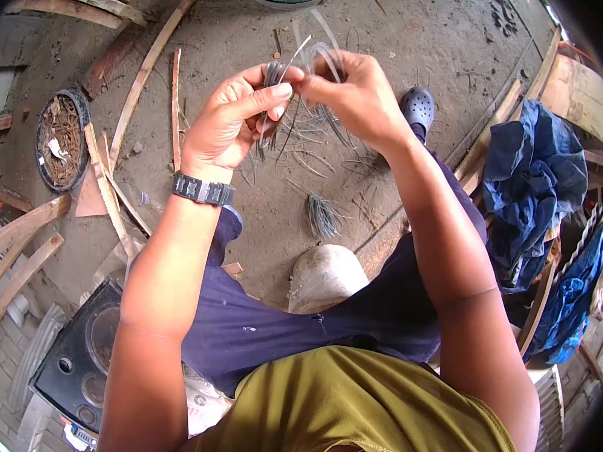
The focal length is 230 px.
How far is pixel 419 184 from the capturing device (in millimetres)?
223

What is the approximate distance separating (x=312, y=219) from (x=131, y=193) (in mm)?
716

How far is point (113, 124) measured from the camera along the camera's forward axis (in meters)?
0.608

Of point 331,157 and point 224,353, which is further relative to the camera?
point 331,157

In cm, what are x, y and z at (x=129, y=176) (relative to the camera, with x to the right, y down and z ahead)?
(-66.1, -19.8, 70.5)

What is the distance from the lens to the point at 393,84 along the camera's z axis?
644 mm

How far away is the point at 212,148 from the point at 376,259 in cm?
82.4

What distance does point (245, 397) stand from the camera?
217mm

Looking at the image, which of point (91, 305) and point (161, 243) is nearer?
point (161, 243)

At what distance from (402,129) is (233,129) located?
164 mm

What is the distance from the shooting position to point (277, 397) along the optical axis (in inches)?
8.63

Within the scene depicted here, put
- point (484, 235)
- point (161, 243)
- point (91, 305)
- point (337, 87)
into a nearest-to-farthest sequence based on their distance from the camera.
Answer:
point (337, 87) → point (161, 243) → point (484, 235) → point (91, 305)

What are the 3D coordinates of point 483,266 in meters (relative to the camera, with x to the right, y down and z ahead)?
(0.235, 0.049, 0.224)

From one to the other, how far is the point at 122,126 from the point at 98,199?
350 millimetres

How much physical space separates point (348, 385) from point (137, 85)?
0.992m

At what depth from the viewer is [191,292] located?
0.834ft

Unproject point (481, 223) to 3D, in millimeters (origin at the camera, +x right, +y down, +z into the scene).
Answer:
(305, -6, 306)

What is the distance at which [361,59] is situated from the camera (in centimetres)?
18.1

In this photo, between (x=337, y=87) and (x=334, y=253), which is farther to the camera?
(x=334, y=253)

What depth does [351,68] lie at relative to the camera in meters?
0.187

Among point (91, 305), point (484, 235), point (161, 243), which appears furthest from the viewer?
point (91, 305)

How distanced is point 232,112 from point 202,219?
4.76 inches

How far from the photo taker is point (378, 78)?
18.3cm
